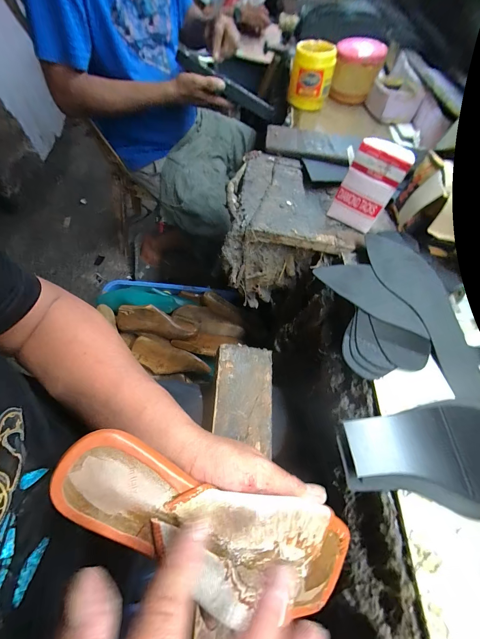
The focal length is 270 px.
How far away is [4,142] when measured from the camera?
3.883ft

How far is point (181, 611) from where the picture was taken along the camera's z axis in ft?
0.444

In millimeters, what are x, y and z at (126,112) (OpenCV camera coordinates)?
(-298, -543, 696)

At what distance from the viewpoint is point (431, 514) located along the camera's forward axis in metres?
0.241

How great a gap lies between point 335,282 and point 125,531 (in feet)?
1.126

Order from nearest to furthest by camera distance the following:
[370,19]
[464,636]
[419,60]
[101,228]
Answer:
[464,636] < [419,60] < [370,19] < [101,228]

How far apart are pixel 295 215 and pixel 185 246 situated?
2.102 ft

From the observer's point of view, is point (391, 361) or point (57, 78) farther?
point (57, 78)

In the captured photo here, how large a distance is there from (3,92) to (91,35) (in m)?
1.069

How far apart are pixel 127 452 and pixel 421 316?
356mm

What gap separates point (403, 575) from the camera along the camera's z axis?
224 millimetres

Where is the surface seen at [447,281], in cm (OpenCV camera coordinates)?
(29.0, -5.3, 37.1)

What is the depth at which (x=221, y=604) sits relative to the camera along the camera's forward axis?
7.02 inches

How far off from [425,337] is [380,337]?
0.183 feet

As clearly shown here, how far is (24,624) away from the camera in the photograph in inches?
7.12

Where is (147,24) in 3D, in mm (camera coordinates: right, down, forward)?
(-228, -730, 655)

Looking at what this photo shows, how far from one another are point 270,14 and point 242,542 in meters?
2.106

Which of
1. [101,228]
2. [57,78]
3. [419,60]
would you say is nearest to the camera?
[57,78]

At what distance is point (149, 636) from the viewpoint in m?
0.129

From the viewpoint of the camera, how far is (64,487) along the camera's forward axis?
0.171m

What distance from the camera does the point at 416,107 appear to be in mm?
613

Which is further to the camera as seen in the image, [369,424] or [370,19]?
[370,19]
